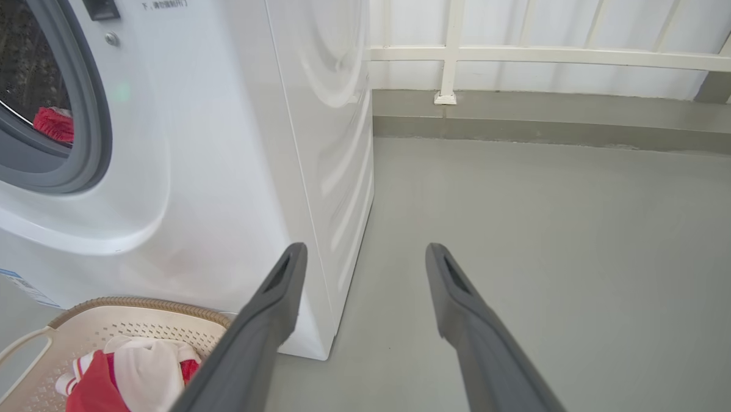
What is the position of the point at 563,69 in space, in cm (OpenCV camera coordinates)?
(71.7, -49.2, 112.7)

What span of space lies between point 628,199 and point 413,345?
0.693m

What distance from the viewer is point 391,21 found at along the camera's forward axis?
1.040 metres

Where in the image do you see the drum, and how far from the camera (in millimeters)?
(53,122), 370 millimeters

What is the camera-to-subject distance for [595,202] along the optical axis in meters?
0.757

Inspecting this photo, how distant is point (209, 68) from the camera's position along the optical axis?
186 mm

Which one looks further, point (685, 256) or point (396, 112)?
point (396, 112)

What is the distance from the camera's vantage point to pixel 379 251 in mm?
660

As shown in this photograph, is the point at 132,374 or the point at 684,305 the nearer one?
the point at 132,374

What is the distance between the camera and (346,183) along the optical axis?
1.559ft

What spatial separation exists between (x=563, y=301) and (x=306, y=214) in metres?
0.511

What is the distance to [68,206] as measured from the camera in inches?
13.33

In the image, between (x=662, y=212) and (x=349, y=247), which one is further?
(x=662, y=212)

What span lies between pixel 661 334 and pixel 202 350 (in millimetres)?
751

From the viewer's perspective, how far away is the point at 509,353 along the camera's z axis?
2.51 inches

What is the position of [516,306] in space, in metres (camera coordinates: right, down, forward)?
(0.274, 0.183, 0.538)

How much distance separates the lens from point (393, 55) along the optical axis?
108.6cm

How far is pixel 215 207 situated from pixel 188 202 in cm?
2.6
